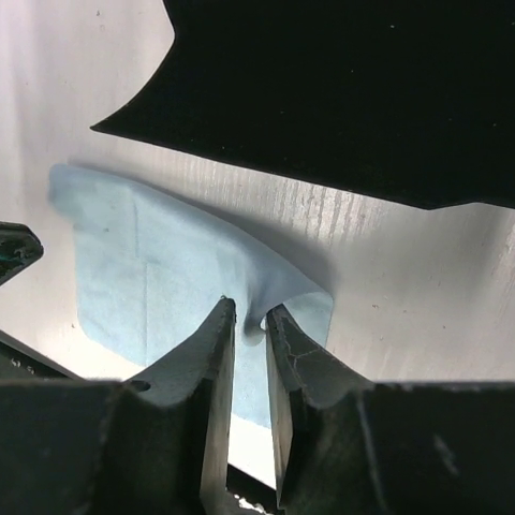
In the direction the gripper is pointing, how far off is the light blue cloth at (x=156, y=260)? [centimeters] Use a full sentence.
The forward distance from the fingertips along the gripper's axis to the light blue cloth at (x=156, y=260) is 3.8cm.

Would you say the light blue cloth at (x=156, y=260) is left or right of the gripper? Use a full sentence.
To center on the light blue cloth at (x=156, y=260), the arm must translate left.

